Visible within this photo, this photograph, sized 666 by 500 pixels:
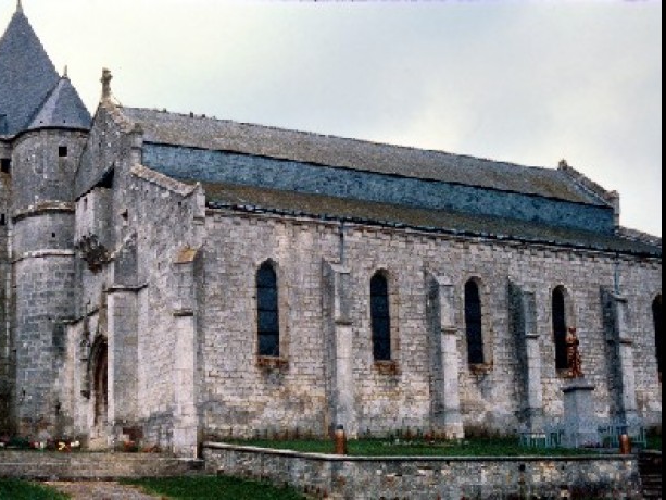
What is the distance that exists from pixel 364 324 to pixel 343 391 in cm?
296

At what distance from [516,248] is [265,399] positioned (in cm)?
1294

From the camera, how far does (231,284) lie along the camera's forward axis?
1346 inches

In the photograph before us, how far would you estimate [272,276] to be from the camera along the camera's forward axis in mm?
35256

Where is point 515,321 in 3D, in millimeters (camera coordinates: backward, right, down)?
(-40489, 6967, 2719)

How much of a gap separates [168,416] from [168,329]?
109 inches

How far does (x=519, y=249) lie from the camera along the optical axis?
136 feet

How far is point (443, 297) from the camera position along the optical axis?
37879 millimetres

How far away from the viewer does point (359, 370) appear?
35923 millimetres

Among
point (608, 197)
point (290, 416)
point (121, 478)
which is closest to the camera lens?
point (121, 478)

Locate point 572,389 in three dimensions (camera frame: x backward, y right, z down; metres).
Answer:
(-34.87, 7.84, 4.58)

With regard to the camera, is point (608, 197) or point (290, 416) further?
point (608, 197)

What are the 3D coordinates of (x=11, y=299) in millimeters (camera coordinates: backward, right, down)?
(-41391, -12833, 1974)

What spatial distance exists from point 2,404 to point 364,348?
14749mm

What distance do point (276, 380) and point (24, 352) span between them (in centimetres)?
1158

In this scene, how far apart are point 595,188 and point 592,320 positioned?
995cm

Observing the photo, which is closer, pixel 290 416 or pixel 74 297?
pixel 290 416

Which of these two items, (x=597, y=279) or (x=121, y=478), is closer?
(x=121, y=478)

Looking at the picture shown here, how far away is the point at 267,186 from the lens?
40427 millimetres

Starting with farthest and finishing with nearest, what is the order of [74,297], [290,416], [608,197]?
[608,197] > [74,297] > [290,416]

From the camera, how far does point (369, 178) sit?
43241mm

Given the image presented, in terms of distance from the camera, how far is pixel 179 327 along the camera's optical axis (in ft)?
106

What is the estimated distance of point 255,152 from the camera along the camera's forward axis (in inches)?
1612
